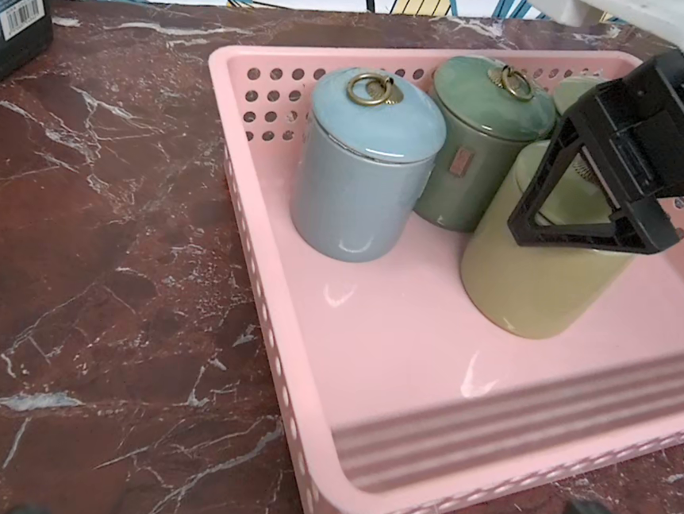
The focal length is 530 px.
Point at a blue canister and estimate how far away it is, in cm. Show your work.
Position in the image: (376, 133)
Edge pixels: (351, 261), (386, 73)
Span in pixels = √((386 - 351)² + (261 - 73)²) = 191 px
Physical span ≈ 10.8 cm
Depth = focal length · physical span / span in pixels = 530 · 10.8 / 191 = 30.0 cm
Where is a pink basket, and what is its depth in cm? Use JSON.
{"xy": [439, 414], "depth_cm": 28.7}
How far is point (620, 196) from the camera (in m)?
0.226
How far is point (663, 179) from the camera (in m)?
0.222
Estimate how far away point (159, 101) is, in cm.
41.6
